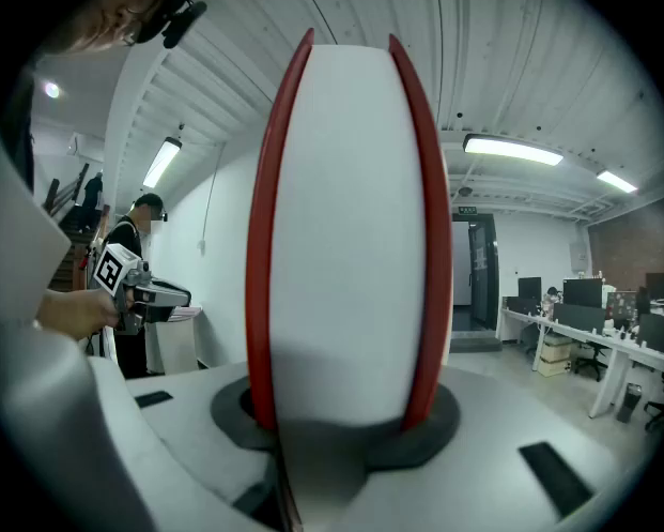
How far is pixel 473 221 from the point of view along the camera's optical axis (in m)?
2.67

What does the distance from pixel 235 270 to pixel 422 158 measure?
1.35 metres

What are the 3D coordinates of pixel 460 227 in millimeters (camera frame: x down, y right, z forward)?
(-936, 3077, 3216)

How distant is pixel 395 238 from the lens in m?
0.05

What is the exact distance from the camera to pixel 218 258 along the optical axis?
1.25 metres

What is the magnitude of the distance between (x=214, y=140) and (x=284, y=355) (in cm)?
248.2

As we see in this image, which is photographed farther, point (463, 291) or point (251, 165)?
point (463, 291)

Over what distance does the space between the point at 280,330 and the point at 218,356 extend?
1743 millimetres

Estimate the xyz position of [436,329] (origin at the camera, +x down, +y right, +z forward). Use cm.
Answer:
(2.2, 3.7, 4.9)

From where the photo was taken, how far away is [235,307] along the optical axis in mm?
1125

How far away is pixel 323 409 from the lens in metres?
0.06

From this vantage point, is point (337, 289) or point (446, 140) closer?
point (337, 289)

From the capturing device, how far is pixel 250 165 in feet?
4.00

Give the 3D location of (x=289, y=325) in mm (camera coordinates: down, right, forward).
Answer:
(22, -16, 56)

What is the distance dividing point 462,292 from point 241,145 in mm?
4814

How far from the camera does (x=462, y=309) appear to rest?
311.0 cm

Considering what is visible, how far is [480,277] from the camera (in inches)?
109.32

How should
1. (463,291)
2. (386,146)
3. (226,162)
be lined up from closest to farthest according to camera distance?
(386,146), (226,162), (463,291)

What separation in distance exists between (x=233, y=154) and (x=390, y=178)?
2.04 meters

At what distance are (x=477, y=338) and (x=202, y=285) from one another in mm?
4434

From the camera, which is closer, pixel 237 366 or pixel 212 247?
pixel 237 366

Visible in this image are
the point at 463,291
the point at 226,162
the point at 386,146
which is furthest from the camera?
the point at 463,291

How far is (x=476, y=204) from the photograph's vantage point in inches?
87.92
